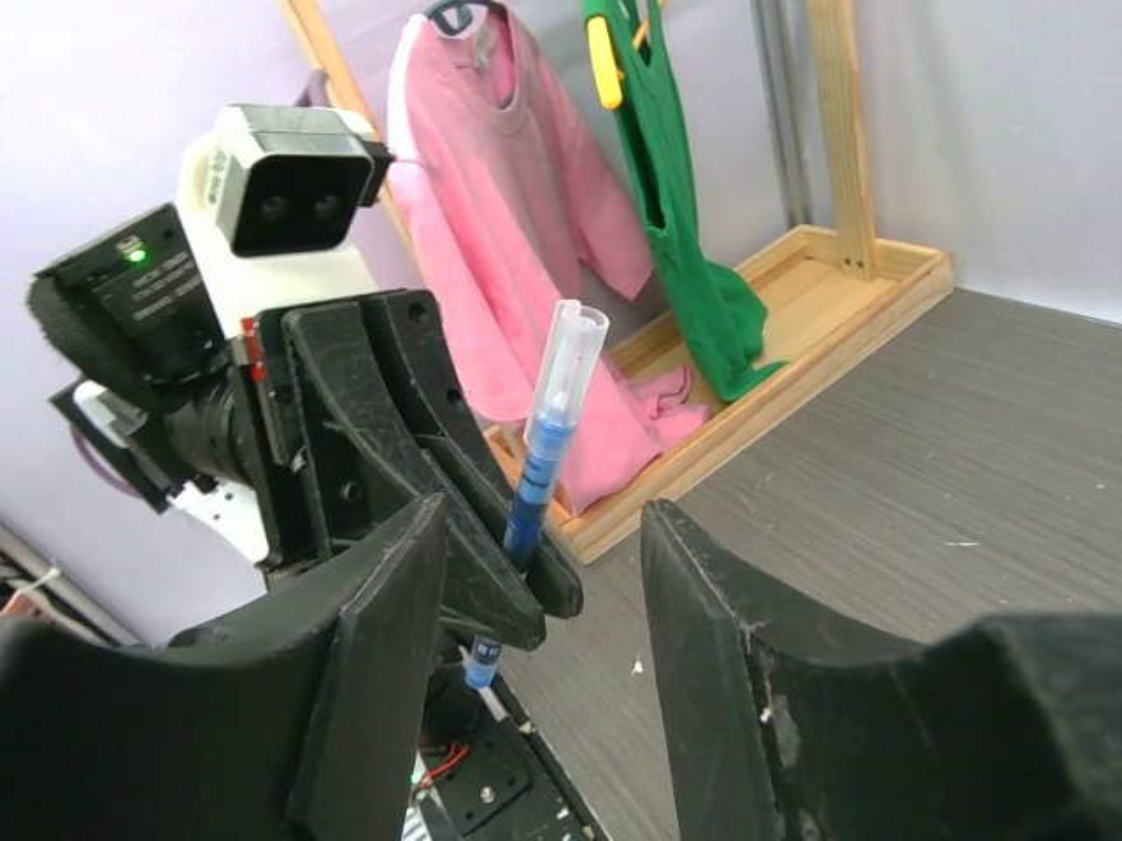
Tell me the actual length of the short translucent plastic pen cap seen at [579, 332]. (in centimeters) 3.9
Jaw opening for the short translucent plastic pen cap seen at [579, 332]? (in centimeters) 1.3
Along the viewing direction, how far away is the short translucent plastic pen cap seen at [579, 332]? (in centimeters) 15.8
